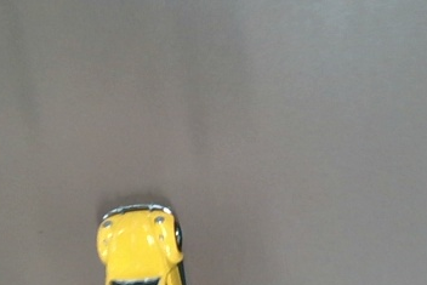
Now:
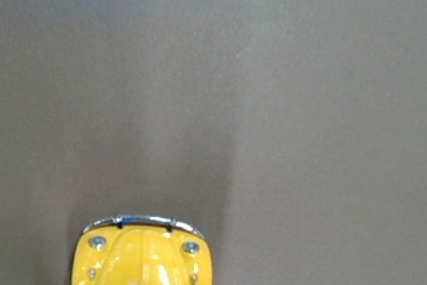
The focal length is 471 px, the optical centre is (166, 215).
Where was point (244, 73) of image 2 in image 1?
out of view
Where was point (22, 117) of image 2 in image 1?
out of view
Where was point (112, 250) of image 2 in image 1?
moved
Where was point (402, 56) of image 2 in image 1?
out of view
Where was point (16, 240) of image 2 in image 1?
out of view
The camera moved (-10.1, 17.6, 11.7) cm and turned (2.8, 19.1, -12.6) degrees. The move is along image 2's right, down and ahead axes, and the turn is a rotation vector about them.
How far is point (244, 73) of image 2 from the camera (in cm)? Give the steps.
Same point in image 1: out of view, so can't triangulate
Depth ≈ 16.9 cm
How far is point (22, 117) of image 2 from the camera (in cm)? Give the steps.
Same point in image 1: out of view, so can't triangulate
Depth ≈ 16.3 cm
